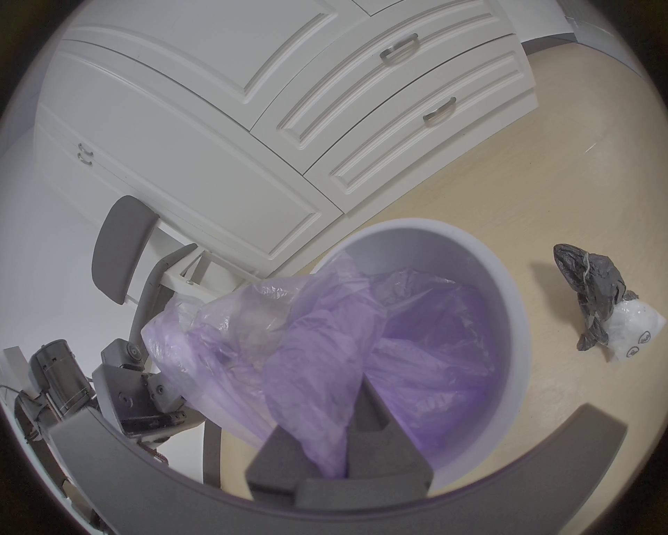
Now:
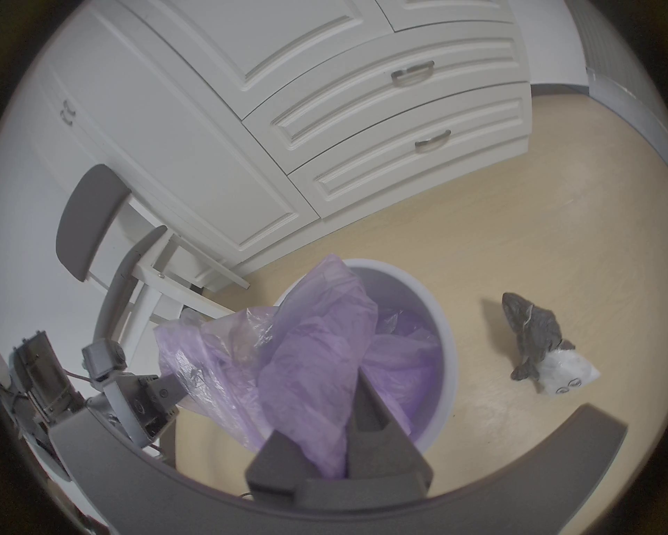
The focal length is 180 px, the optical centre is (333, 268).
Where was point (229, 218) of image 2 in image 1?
[255, 229]
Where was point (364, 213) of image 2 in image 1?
[388, 201]
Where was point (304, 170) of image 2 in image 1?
[319, 167]
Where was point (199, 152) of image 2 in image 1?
[217, 169]
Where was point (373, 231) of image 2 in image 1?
[400, 216]
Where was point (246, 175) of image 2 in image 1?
[263, 182]
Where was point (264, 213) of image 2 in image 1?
[288, 217]
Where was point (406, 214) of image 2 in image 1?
[431, 192]
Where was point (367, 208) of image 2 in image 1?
[390, 194]
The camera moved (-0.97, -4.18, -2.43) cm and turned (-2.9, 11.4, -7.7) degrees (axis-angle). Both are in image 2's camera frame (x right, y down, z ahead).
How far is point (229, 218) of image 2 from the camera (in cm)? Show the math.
Same point in image 1: (255, 229)
Lens distortion: too large to triangulate
Estimated depth ≈ 54.5 cm
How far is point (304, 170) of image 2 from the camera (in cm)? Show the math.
Same point in image 1: (319, 167)
Lens distortion: too large to triangulate
Estimated depth ≈ 44.8 cm
